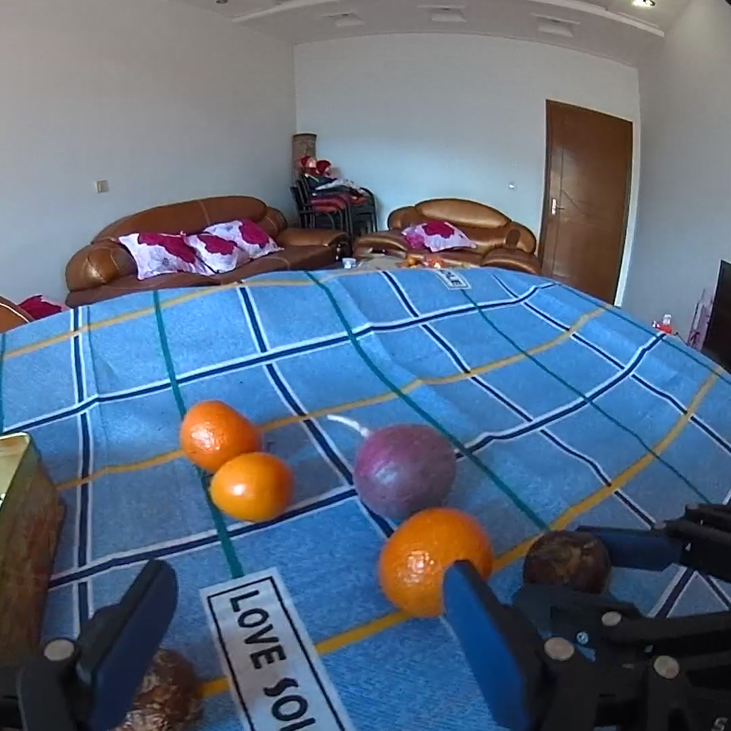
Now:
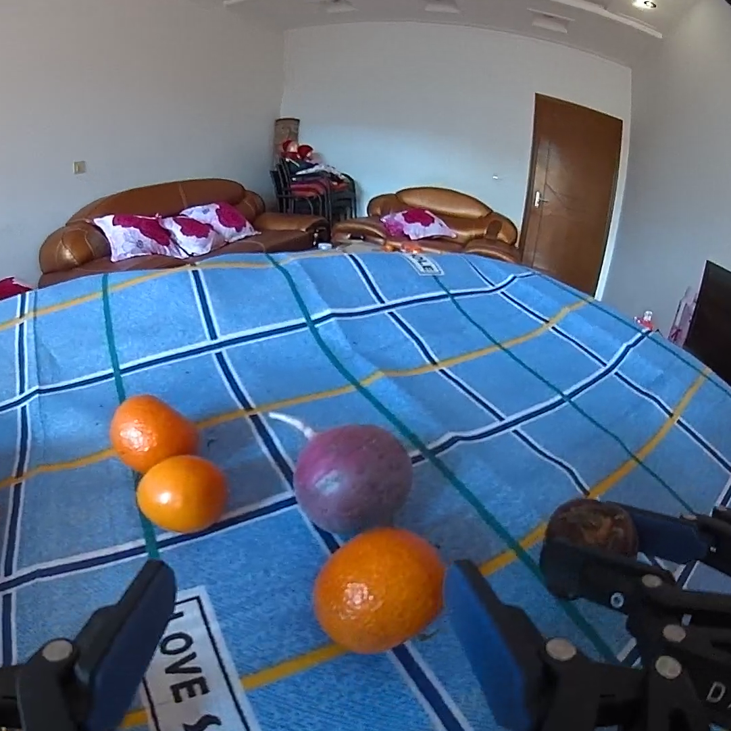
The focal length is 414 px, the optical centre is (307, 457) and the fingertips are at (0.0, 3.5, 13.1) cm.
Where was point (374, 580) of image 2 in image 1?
[435, 547]
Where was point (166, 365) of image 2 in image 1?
[220, 375]
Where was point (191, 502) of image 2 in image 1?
[264, 494]
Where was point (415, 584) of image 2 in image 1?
[469, 552]
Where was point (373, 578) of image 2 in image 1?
[434, 545]
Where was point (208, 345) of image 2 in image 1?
[259, 357]
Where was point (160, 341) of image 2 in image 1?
[214, 353]
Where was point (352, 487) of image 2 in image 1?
[408, 475]
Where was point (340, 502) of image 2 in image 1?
[398, 489]
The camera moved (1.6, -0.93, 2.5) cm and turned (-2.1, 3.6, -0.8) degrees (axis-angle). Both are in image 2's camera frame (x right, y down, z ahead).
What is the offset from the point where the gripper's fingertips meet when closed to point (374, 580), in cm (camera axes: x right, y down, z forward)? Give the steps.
In image 1: (435, 547)
Lens distortion: small
Without the rotation = (435, 547) rotated by (2.1, -3.6, 0.8) degrees = (405, 531)
Parallax in y = 531 - 580 = -49 px
Pixels from centre = 531 - 457 = 74 px
Depth = (focal length * move down - pixels from centre * move ahead) / parallax = (414 * (-0.93) - 74 * 2.5) / (-49) = (-385.02 - 185) / (-49) = -570.02 / (-49) = 11.6 cm
Right of the camera ≈ 2.0 cm
Down from the camera ≈ 3.6 cm
Offset = (right, down, depth) - fingertips = (2.0, 3.6, 11.6) - (0.0, 3.5, 13.1) = (2.0, 0.1, -1.5) cm
Between the fingers? yes
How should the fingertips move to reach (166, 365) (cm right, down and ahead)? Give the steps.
In image 1: (220, 375)
Lens distortion: too large to triangulate
Depth by eye ≈ 28.5 cm
Right of the camera ≈ -10.3 cm
Down from the camera ≈ -6.7 cm
Offset = (right, down, depth) - fingertips = (-10.3, -6.7, 28.5) - (0.0, 3.5, 13.1) = (-10.3, -10.2, 15.4) cm
Between the fingers? no
